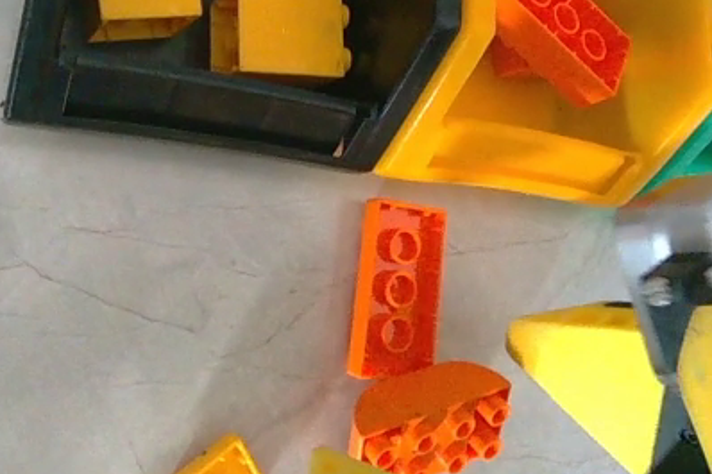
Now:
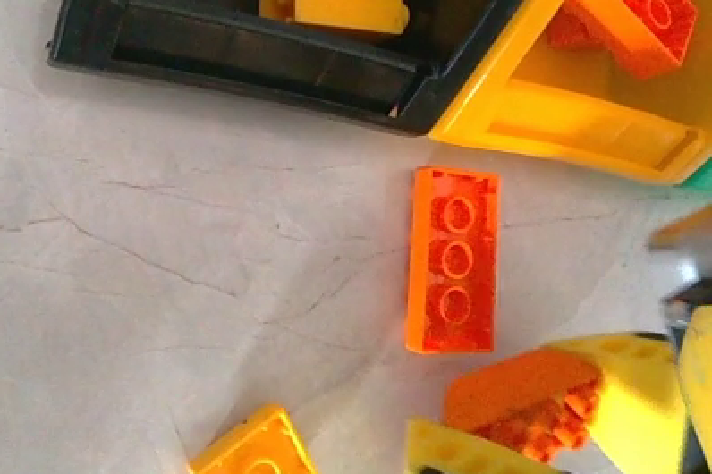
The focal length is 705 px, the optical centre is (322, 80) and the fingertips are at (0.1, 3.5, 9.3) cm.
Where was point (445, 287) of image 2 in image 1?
[387, 317]
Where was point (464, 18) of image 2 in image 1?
[400, 60]
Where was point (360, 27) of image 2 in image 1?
[302, 73]
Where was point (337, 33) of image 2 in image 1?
[278, 80]
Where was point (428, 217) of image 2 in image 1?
[374, 249]
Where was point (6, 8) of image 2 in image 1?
out of view
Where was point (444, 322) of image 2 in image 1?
[386, 350]
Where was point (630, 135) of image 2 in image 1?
[572, 162]
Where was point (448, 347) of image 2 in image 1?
[389, 374]
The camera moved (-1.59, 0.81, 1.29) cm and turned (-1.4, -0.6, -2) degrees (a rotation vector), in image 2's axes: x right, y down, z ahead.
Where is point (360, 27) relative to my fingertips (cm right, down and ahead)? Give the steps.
Match in image 1: (302, 73)
Lens distortion: small
With the camera's turn undone = (302, 73) rotated by (1.4, 0.6, 2) degrees = (310, 55)
Shift in x = 310 - 360 = -50 px
Pixels from centre = 310 - 322 = -12 px
Depth = (focal length * move right - pixels from centre * move ahead) / shift = (705 * (-1.59) - (-12) * 1.29) / (-50) = (-1120.95 - (-15.48)) / (-50) = -1105.47 / (-50) = 22.1 cm
Right of the camera = (x - centre x) * depth / focal length = (360 - 322) * 22.1 / 705 = 1.2 cm
Down from the camera = (y - centre y) * depth / focal length = (27 - 80) * 22.1 / 705 = -1.7 cm
Offset = (right, down, depth) - fingertips = (1.2, -1.7, 22.1) - (0.1, 3.5, 9.3) = (1.1, -5.2, 12.8) cm
Between the fingers? no
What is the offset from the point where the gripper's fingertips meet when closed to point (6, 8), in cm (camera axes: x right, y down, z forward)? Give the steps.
Match in image 1: out of view, so can't triangulate
Depth by eye ≈ 20.8 cm
Right of the camera = (x - centre x) * depth / focal length = (6 - 322) * 20.8 / 705 = -9.3 cm
Down from the camera = (y - centre y) * depth / focal length = (8 - 80) * 20.8 / 705 = -2.1 cm
Offset = (right, down, depth) - fingertips = (-9.3, -2.1, 20.8) - (0.1, 3.5, 9.3) = (-9.4, -5.6, 11.5) cm
Between the fingers? no
